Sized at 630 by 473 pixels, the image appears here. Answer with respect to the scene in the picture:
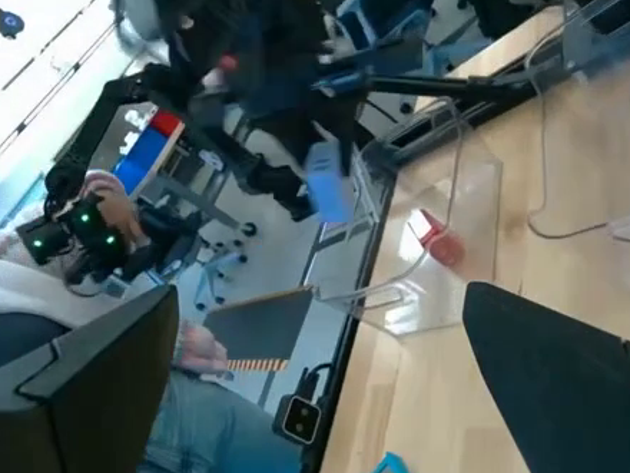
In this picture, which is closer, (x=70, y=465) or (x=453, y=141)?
(x=70, y=465)

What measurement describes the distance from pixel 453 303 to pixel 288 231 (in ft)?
9.30

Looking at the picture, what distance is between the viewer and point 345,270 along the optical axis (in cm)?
73.1

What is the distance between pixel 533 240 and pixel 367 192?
315 millimetres

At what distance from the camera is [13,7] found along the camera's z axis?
12.853 feet

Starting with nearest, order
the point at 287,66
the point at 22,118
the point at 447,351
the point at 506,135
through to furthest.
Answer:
the point at 287,66 → the point at 447,351 → the point at 506,135 → the point at 22,118

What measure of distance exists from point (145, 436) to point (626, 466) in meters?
0.08

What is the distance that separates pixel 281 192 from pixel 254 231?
9.741 feet

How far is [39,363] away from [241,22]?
287 millimetres

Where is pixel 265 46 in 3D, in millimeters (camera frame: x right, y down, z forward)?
(-33, -127, 306)

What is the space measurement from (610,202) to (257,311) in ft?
8.90

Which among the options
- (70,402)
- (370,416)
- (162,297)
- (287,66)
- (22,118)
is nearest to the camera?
(70,402)

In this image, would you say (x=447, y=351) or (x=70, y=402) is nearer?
(x=70, y=402)

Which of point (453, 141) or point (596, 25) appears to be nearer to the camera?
point (596, 25)

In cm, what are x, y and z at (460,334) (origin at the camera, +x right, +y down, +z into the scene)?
(14.6, 9.9, 48.4)

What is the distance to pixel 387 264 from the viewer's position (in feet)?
2.14

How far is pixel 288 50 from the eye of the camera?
1.008ft

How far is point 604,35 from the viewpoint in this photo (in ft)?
1.68

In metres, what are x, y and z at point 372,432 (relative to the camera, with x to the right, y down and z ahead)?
(0.061, 0.207, 0.502)

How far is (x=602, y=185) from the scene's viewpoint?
0.45 metres

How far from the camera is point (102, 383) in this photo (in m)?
0.07

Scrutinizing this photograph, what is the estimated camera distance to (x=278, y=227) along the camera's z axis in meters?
3.55

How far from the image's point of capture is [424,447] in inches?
17.35
